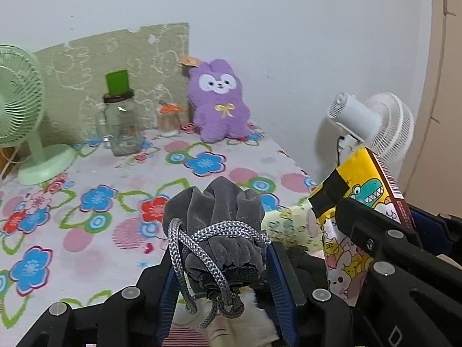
Taking the green lid as the fixed target, in which direction, right or left, must the grey velvet drawstring pouch travel within the frame?
1) right
2) left

2

which way does the purple plush bunny move in the image to get to the grey velvet drawstring pouch, up or down?
1) up
2) down

2

Please state how far the green lid at (117, 82) has to travel left/right, up/down and forward/back, in directions relative to the camera, to get to the small orange-capped jar at (168, 119).
1) left 4 inches, up 2 inches and forward 5 inches
2) right 4 inches, up 2 inches and forward 5 inches
3) left 4 inches, down 2 inches and forward 5 inches
4) right 4 inches, down 2 inches and forward 5 inches

4

